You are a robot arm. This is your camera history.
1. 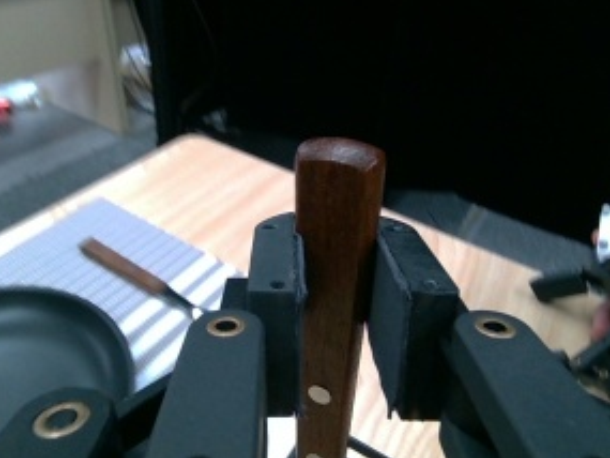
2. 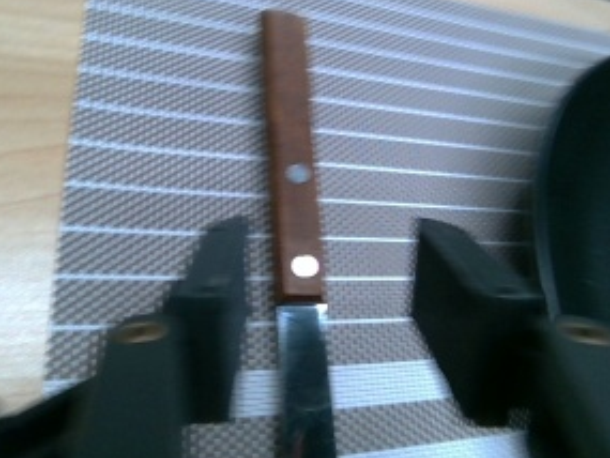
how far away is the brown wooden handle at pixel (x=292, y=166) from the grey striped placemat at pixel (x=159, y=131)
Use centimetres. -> 4.2 cm
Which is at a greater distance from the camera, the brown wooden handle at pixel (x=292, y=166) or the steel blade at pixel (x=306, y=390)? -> the brown wooden handle
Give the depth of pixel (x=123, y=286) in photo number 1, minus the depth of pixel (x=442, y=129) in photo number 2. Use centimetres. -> 21.9 cm
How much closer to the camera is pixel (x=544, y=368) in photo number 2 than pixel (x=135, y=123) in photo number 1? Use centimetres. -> 201.0 cm
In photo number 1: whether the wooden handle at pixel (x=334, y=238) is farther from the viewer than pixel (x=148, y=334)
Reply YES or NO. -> NO
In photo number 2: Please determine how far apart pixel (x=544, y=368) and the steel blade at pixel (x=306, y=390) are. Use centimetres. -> 6.4 cm
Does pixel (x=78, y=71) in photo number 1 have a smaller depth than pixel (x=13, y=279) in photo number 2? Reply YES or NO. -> NO
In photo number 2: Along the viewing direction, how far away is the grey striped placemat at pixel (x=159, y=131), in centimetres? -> 13.9 cm
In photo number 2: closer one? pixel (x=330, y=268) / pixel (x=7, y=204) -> pixel (x=7, y=204)
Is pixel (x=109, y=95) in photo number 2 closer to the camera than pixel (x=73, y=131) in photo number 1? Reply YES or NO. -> YES
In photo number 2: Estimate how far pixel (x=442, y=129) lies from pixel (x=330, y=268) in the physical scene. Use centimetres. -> 7.5 cm
